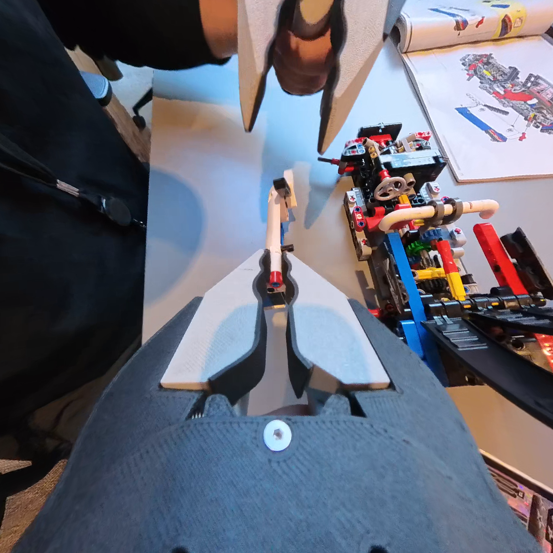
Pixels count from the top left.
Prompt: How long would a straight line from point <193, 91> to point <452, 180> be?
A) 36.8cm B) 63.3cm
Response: A) 36.8cm

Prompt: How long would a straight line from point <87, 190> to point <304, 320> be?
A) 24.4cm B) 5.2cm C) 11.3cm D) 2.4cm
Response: A) 24.4cm

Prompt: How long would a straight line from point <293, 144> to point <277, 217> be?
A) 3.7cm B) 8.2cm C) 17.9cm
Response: C) 17.9cm

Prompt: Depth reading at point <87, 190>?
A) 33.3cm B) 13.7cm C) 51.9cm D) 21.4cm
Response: D) 21.4cm

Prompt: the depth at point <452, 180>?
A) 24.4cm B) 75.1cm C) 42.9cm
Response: A) 24.4cm

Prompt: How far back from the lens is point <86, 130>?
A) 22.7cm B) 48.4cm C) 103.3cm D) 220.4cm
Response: A) 22.7cm

